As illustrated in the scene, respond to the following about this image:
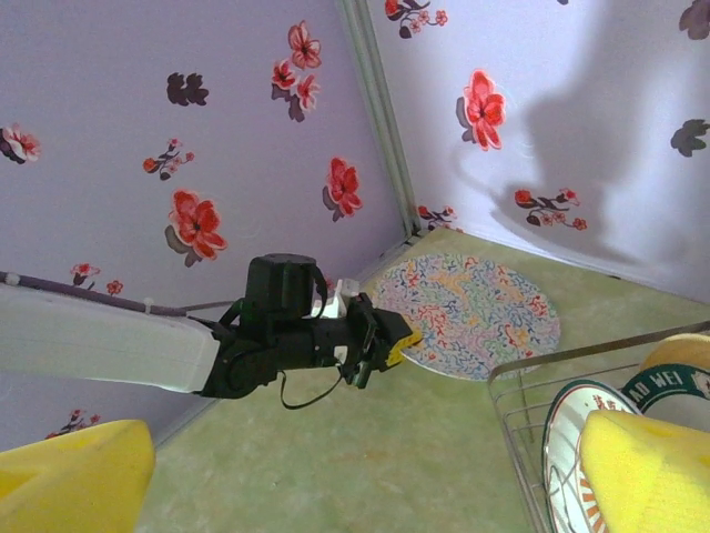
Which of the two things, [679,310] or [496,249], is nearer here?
[679,310]

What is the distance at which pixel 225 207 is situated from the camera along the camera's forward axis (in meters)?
0.670

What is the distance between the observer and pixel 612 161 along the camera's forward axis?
0.535 metres

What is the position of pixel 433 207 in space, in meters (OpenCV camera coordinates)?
(0.147, -0.118, 0.849)

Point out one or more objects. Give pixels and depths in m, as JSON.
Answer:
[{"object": "small sunburst plate", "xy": [564, 443], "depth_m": 0.389}, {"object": "green-rimmed plate", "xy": [666, 383], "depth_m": 0.346}]

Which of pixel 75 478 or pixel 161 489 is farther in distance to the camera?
pixel 161 489

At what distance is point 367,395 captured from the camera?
586 mm

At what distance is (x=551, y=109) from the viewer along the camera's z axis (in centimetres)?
55.7

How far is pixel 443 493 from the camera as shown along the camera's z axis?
456 millimetres

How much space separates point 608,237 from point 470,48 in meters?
0.325

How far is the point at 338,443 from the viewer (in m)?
0.541

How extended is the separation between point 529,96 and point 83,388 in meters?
0.742

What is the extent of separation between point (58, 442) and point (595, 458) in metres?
0.106

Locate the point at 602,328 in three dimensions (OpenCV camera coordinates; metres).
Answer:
(0.321, 0.080, 0.562)

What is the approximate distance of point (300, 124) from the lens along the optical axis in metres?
0.708

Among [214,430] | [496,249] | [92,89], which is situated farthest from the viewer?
[496,249]

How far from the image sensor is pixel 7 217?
1.653ft

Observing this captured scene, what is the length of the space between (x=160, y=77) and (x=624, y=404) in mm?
623
